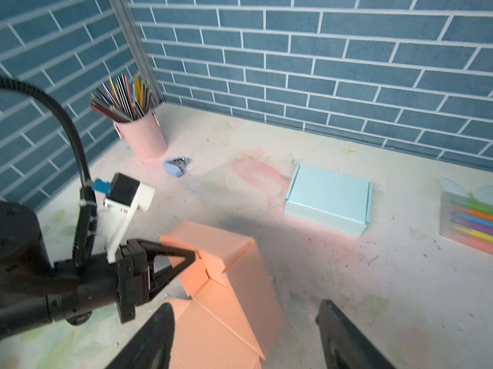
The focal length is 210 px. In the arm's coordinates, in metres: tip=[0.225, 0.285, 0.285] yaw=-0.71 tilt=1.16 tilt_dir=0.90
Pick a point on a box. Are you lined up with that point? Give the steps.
Box: at (230, 287)
Spot straight below the gripper: (257, 346)
Gap right in the picture ≈ -0.017 m
Gap up in the picture ≈ 0.034 m
Picture right, in the arm's axes = (cos(yaw), sin(yaw)) = (cos(-0.71), sin(-0.71)) = (0.758, -0.652)
Picture up, in the arm's axes = (-sin(yaw), cos(yaw)) = (0.652, 0.758)
Move = gap right × picture right + gap up × picture up = -0.017 × (0.758, -0.652) + 0.034 × (0.652, 0.758) = (0.009, 0.037) m
Target = tip + move = (0.225, 0.285) + (0.009, 0.037) = (0.234, 0.322) m
Length of the move = √(0.009² + 0.037²) = 0.038 m
Lined up (within 0.02 m)? 0.038 ≥ 0.02, so no
